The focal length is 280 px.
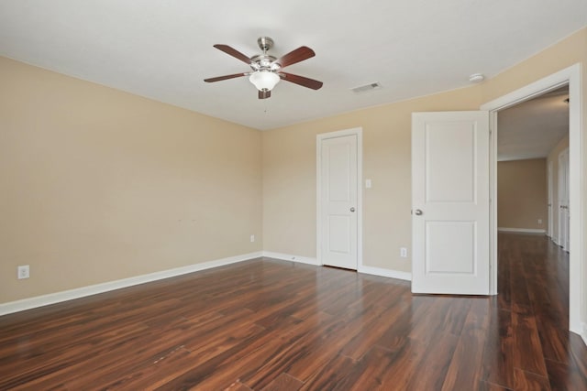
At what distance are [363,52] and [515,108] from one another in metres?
3.09

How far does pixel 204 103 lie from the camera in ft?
12.5

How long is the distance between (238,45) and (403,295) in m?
3.01

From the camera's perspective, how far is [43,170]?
2.78 meters

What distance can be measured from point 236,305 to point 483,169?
9.86 ft

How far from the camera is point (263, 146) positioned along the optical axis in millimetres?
5273

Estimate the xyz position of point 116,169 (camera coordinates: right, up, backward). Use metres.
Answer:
(-2.11, 0.31, -3.31)

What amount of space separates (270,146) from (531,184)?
28.6 feet

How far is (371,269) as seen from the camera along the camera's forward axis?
3.94 metres

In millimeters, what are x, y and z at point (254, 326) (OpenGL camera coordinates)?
(-328, -1104, -2330)

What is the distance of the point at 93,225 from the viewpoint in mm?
3115

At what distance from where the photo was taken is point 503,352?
192cm

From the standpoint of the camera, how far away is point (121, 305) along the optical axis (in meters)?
2.81

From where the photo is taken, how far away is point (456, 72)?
113 inches

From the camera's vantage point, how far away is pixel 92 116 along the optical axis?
3111mm

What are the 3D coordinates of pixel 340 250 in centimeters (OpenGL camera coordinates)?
(73, -85, -430)

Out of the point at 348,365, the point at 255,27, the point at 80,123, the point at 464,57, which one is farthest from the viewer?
the point at 80,123

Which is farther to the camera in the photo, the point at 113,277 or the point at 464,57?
the point at 113,277

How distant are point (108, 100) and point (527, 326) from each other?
475cm

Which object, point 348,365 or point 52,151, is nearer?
point 348,365

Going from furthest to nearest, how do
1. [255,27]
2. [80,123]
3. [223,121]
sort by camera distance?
[223,121] > [80,123] > [255,27]

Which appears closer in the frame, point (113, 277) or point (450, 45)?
point (450, 45)

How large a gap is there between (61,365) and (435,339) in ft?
8.52
